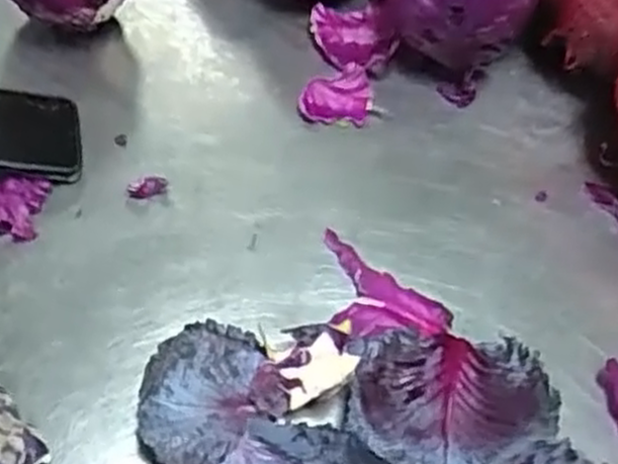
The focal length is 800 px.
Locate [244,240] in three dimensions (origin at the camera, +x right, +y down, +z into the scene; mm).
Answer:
(-45, 7, 551)

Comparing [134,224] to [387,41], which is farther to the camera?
[387,41]

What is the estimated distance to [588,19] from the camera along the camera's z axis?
2.101ft

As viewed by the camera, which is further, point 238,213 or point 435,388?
point 238,213

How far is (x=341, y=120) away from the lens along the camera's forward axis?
631 millimetres

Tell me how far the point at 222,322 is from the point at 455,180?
21.4 centimetres

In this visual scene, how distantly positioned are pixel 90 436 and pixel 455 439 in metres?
0.215

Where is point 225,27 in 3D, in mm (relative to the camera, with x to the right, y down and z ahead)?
(-72, -170, 696)

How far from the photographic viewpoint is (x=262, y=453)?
43.6cm

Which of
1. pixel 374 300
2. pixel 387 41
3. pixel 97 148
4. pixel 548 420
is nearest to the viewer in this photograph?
pixel 548 420

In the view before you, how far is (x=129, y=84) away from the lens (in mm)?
641

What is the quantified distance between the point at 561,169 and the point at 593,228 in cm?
6.0

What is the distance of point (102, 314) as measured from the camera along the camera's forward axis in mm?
499

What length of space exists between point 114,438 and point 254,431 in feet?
0.279

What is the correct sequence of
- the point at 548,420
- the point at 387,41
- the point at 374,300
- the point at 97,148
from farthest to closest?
the point at 387,41, the point at 97,148, the point at 374,300, the point at 548,420

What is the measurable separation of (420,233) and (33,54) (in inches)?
13.35

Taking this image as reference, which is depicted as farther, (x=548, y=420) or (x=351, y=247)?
(x=351, y=247)

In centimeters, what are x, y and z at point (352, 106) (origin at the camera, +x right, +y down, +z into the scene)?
(3.3, -9.5, 63.5)

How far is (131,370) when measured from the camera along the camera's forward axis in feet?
1.559

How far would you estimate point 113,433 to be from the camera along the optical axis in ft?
1.483

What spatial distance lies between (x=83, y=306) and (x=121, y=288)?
27 mm

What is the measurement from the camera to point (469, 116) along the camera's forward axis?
25.75 inches

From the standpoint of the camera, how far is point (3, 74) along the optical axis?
0.630 metres
